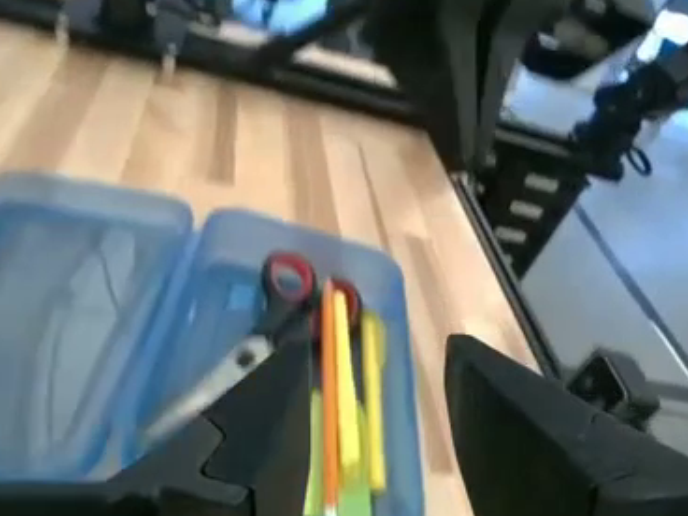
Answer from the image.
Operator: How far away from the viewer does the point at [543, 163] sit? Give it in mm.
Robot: 783
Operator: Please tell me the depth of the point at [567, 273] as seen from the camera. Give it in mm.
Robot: 2450
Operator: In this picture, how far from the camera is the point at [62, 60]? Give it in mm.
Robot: 570
